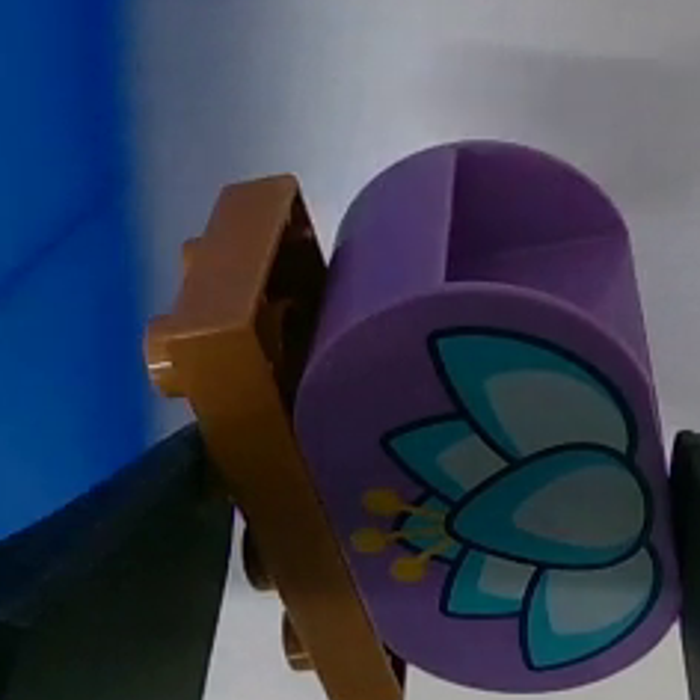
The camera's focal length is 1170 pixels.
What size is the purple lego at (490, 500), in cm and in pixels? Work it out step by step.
Real span ≈ 6.5 cm
Edges: (433, 148), (521, 690)
Apparent span = √((521 − 433)² + (690 − 148)²) = 549 px
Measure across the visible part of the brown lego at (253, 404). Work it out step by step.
Real span ≈ 5.6 cm
Edges: (216, 206), (303, 666)
Apparent span = √((303 − 216)² + (666 − 206)²) = 468 px
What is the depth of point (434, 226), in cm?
12.4
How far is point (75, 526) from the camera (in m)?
0.11
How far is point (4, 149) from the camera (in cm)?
16.7
